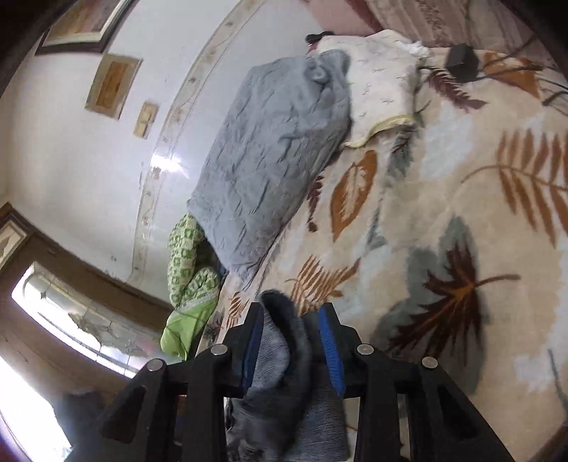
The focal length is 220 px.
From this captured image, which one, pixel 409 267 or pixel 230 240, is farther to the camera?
pixel 230 240

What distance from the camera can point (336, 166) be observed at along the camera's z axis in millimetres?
434

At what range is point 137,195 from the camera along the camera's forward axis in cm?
93.7

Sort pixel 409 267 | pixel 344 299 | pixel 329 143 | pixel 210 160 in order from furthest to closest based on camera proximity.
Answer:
pixel 210 160
pixel 329 143
pixel 344 299
pixel 409 267

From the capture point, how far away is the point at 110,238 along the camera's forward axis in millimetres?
1076

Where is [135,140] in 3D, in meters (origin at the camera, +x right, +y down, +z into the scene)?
(-0.733, -0.527, 0.763)

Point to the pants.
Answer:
[280,355]

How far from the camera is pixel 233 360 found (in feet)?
0.25

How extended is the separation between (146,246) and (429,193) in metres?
1.39

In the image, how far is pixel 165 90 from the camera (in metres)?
0.65

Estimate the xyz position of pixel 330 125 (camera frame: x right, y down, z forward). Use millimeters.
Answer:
(84, -243, 371)

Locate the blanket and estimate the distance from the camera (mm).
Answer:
(444,177), 181 mm

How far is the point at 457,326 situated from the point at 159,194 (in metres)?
1.19

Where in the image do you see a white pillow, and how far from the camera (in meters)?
(376,78), 0.263 meters

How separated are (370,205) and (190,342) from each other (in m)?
0.81

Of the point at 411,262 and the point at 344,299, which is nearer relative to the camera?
the point at 411,262

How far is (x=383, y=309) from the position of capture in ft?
0.59

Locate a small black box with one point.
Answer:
(460,62)

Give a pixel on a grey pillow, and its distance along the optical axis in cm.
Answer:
(277, 149), 42.9 cm

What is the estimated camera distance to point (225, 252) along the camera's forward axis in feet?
2.00

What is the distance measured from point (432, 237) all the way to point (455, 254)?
33 mm

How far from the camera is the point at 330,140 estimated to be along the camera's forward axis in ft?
1.33
